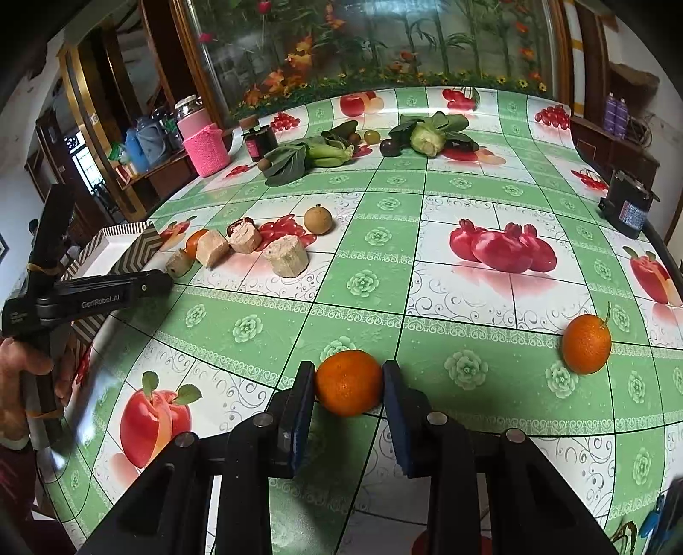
> Say which is nearer to the lens: the surface at x=217, y=217 or the surface at x=372, y=458. Tell me briefly.
Going with the surface at x=372, y=458.
> How far do you reckon the surface at x=332, y=490 is from the surface at x=522, y=341 (centimeters)? No need to be exact. Tell me briefly.
The distance is about 12 centimeters.
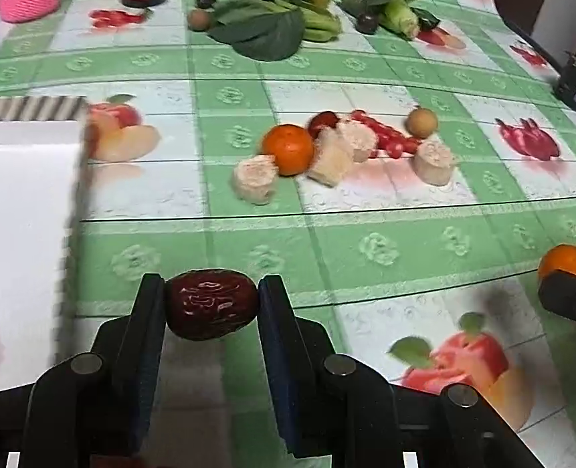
> Say which is nearer to the lens: the surface at x=401, y=85 or the surface at x=433, y=273. Tell me briefly.
Going with the surface at x=433, y=273.
> How far do you reckon the surface at x=200, y=56 is from the surface at x=522, y=47 (centimeters)? No need to be exact. Tell me briefly.
The distance is about 53 centimeters.
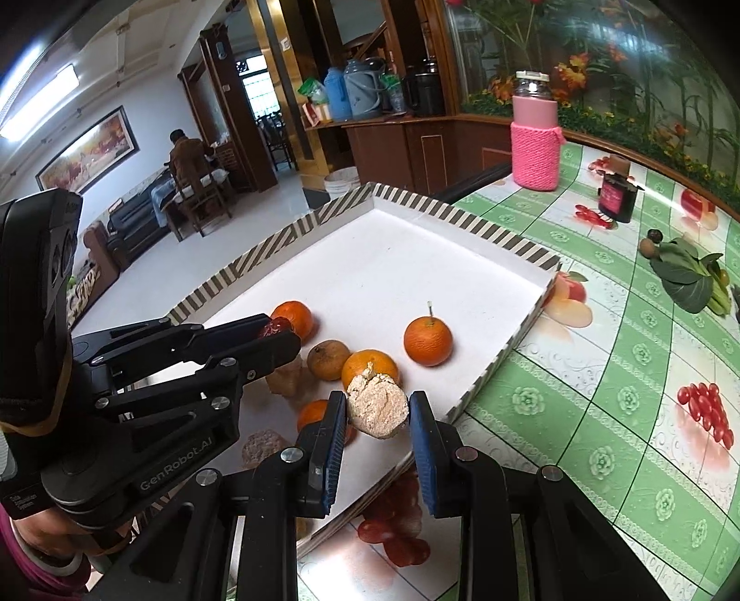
> Say which is nearer to the lens: the surface at x=172, y=191 or the surface at x=440, y=403. Tell me briefly.
Going with the surface at x=440, y=403.
> How far do you reckon the surface at x=246, y=103 is from the surface at x=400, y=446 (centimeters)? No need to be exact. Tell me briefly.
The distance is about 390 centimeters.
